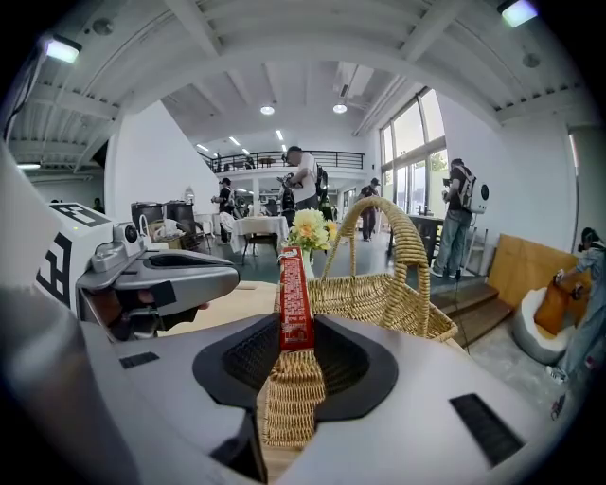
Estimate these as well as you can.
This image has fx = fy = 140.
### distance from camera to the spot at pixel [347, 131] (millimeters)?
About 5081 millimeters.

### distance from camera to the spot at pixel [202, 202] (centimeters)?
About 361.8 centimeters.

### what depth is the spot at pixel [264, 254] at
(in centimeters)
About 244.0 centimeters.

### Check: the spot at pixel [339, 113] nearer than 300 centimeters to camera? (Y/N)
N.

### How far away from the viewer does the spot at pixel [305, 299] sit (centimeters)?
About 11.7 centimeters.

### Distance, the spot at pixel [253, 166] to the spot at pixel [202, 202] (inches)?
About 125.5 inches.

